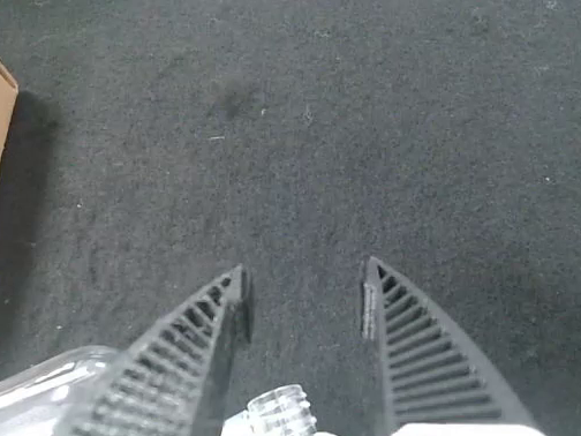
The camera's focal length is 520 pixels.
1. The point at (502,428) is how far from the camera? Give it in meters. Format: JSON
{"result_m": 0.082}
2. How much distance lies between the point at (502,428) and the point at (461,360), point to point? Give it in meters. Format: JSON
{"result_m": 0.017}
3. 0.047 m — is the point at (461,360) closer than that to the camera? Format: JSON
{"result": false}
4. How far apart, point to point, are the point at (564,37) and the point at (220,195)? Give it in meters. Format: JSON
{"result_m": 0.174}
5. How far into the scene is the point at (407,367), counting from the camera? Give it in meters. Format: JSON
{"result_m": 0.097}
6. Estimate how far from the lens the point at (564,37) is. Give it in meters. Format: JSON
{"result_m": 0.240}
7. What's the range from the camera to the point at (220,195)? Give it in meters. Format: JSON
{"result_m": 0.228}
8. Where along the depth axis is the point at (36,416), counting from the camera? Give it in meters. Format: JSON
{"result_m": 0.179}
